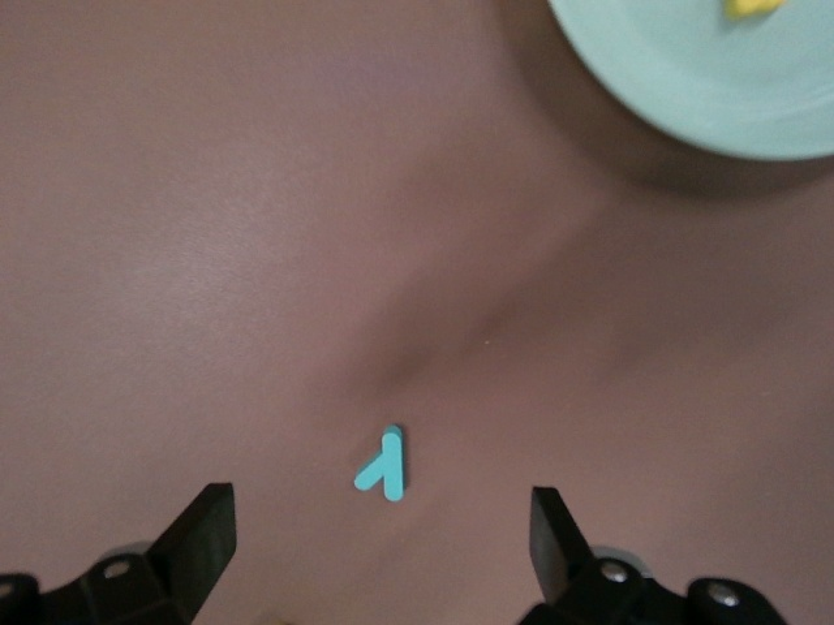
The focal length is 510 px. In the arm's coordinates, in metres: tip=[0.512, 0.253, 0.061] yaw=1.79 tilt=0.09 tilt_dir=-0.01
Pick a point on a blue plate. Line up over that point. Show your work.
Blue plate: at (739, 87)
Spot straight below the gripper: (398, 413)
Offset right in the image ≈ 0.135 m
Offset up in the image ≈ 0.138 m
Image right, in the arm's axes = (cos(yaw), sin(yaw)) = (cos(1.79), sin(1.79)) = (-0.217, 0.976)
Image up, in the arm's axes = (-sin(yaw), cos(yaw)) = (-0.976, -0.217)
Move = offset right · image right + offset up · image up = 0.135 · (-0.217, 0.976) + 0.138 · (-0.976, -0.217) = (-0.164, 0.102) m
Target = tip + move = (0.512, 0.253) + (-0.164, 0.102) = (0.348, 0.355) m
Length of the move = √((-0.164)² + 0.102²) = 0.193 m
Lined up before the move (within 0.02 m)? 0.193 ≥ 0.02, so no
